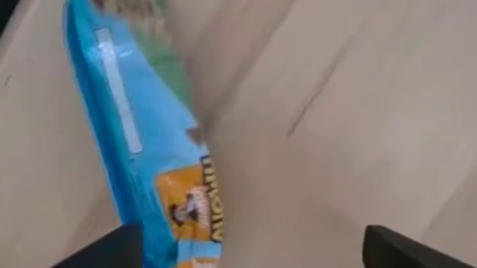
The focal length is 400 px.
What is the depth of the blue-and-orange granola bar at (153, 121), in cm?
13.5
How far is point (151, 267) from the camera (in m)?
0.144
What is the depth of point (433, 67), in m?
0.146
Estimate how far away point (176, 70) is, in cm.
13.8
